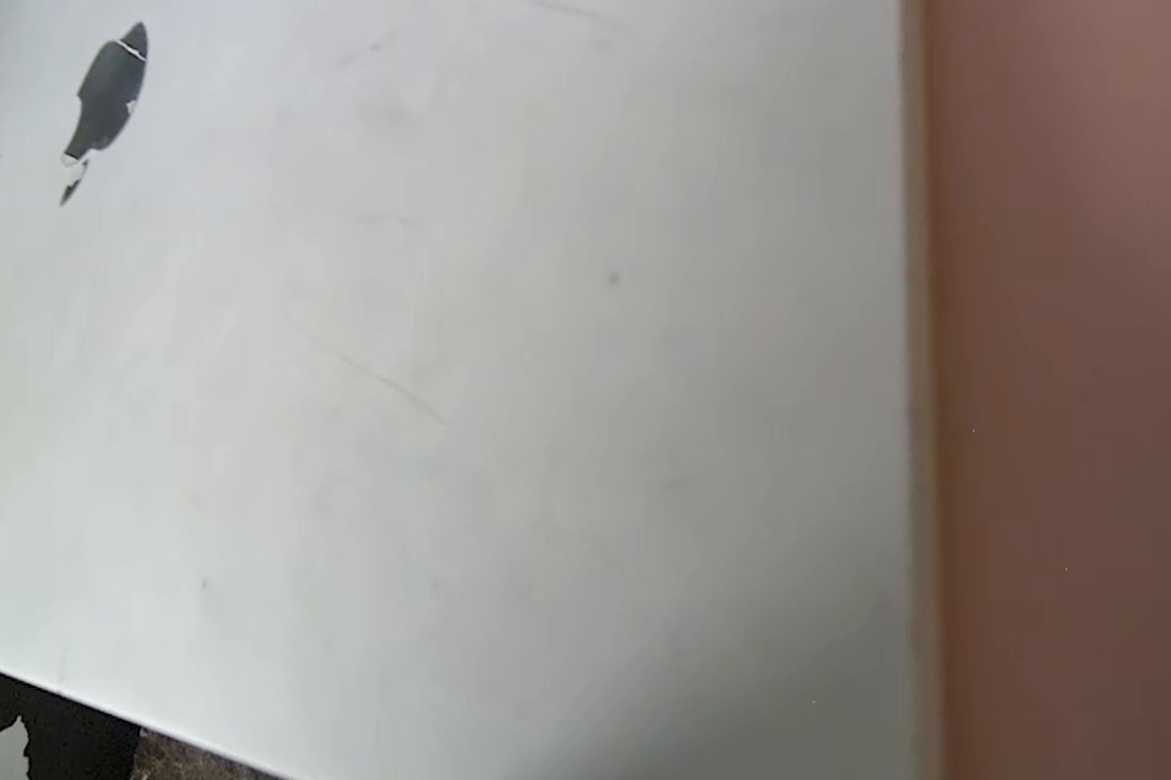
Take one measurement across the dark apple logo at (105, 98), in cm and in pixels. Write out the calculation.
Actual size ≈ 4.2 cm
Endpoints: (64, 203), (136, 23)
Size in pixels = sqrt((136 - 64)^2 + (203 - 23)^2) = 194 px
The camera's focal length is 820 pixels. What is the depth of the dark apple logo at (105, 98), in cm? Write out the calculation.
Depth = focal length * actual size / size in pixels = 820 * 4.2 / 194 = 17.8 cm
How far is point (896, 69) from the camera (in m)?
0.07
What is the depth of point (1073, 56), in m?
0.07
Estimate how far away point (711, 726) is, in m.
0.07
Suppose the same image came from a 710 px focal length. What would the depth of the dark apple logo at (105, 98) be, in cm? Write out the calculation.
Depth = focal length * actual size / size in pixels = 710 * 4.2 / 194 = 15.4 cm
